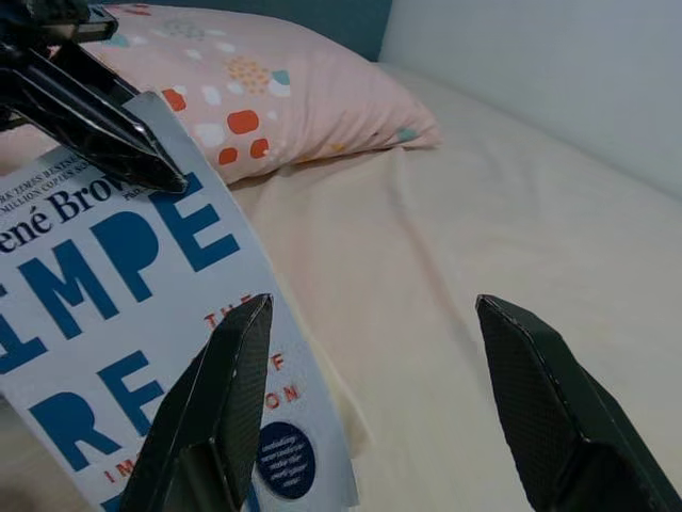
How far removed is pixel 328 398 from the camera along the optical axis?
20.2 centimetres

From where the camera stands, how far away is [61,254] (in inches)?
7.64

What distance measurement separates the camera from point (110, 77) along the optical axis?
20.0 cm

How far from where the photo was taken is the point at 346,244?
17.65 inches

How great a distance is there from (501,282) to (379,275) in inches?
5.20

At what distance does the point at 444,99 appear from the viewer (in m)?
0.875

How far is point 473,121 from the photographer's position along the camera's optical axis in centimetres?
82.2

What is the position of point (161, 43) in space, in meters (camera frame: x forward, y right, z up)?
(0.451, -0.185, 0.216)

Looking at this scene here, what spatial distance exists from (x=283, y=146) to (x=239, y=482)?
456mm

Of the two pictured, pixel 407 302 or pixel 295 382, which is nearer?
pixel 295 382

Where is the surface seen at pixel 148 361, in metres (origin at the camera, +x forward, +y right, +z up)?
(0.205, -0.090, -0.052)

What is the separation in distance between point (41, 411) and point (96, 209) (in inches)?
4.00

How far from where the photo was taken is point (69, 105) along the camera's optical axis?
161 millimetres

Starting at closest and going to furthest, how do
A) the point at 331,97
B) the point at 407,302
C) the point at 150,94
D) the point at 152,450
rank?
the point at 152,450 → the point at 150,94 → the point at 407,302 → the point at 331,97

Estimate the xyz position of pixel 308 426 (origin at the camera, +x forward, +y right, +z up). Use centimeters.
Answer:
(20.1, -1.4, -8.1)

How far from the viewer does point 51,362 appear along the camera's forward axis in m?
0.203

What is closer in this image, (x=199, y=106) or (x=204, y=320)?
(x=204, y=320)

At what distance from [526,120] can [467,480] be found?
79.3 centimetres

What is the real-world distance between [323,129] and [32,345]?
0.411 m

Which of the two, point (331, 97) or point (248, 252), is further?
point (331, 97)

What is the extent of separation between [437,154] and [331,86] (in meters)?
0.215

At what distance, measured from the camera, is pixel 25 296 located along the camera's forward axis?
197 millimetres

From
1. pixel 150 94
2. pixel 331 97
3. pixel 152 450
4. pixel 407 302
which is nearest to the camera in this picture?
pixel 152 450
